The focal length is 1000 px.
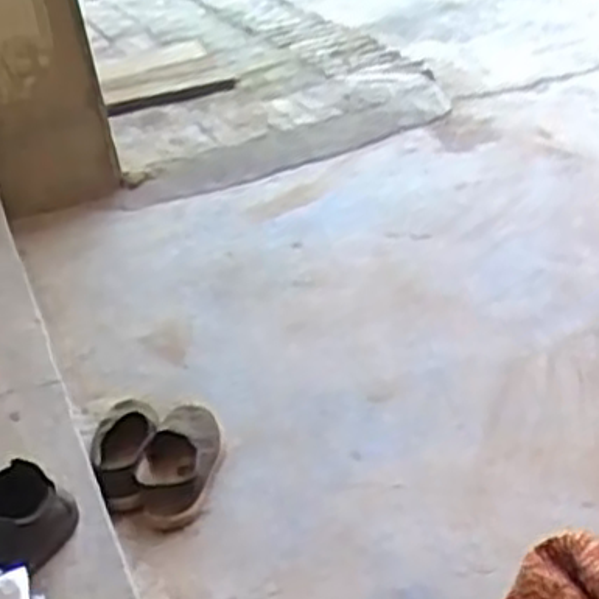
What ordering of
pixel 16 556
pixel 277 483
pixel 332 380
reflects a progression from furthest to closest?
1. pixel 332 380
2. pixel 277 483
3. pixel 16 556

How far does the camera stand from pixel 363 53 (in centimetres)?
261.6

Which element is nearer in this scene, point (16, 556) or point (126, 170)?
point (16, 556)

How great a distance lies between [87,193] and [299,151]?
450 mm

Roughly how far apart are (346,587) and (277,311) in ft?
1.924

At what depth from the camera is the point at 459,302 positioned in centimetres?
156.8

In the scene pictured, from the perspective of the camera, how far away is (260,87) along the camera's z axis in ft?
8.106

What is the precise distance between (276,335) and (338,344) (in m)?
0.101

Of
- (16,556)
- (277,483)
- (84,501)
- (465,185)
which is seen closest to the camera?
(16,556)

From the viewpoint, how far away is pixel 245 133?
7.323ft

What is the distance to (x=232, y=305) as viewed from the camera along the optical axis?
5.342 feet

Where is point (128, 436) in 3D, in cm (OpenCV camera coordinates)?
(-22.3, 17.8, 129.1)

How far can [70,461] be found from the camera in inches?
46.74

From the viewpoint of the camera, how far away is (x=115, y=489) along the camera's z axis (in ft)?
3.986

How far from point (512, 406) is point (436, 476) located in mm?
158

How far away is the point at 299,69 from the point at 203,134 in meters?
0.451

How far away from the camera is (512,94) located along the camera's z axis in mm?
2354

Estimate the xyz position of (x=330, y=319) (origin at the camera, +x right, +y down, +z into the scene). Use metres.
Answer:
(0.048, 0.032, 1.577)

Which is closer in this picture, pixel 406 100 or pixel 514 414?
pixel 514 414

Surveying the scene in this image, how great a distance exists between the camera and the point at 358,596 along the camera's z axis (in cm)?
109.6

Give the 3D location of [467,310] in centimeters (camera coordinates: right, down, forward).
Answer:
(25.4, 1.7, 154.8)

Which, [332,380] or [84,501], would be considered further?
[332,380]

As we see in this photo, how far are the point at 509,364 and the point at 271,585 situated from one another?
1.626 ft
